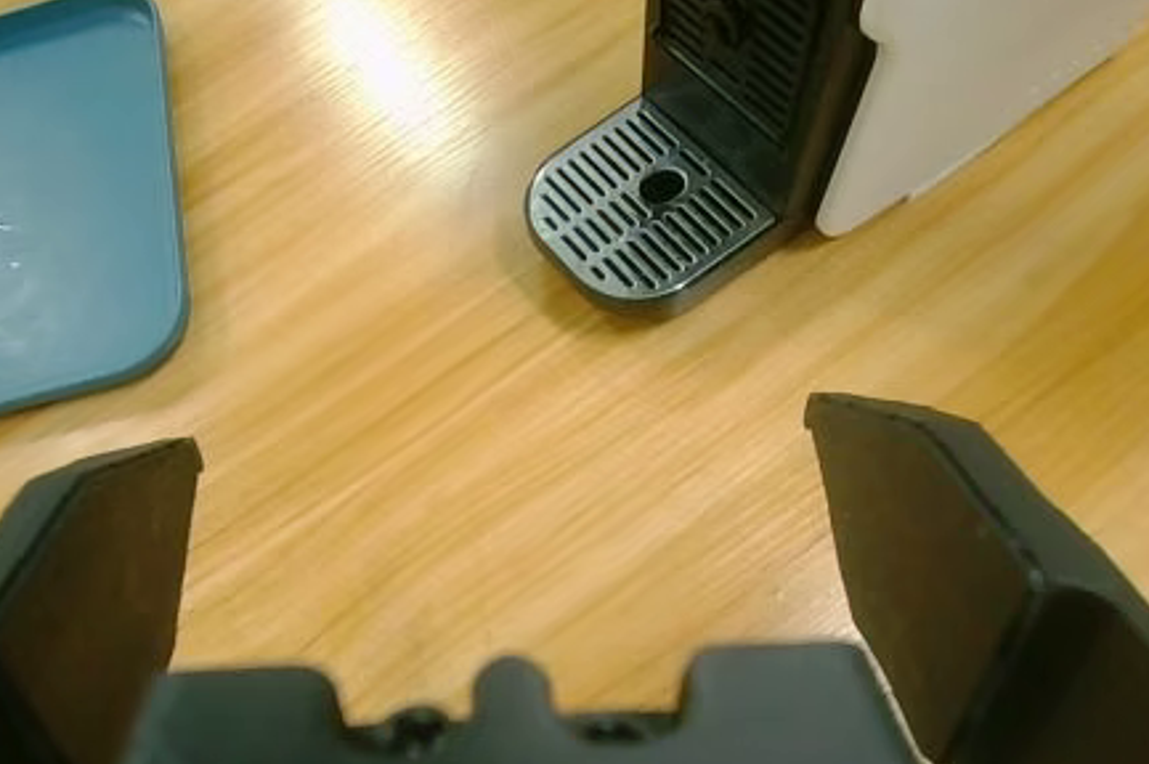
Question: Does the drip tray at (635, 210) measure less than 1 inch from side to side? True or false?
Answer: false

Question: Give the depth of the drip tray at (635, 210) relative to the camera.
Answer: approximately 12.3 inches

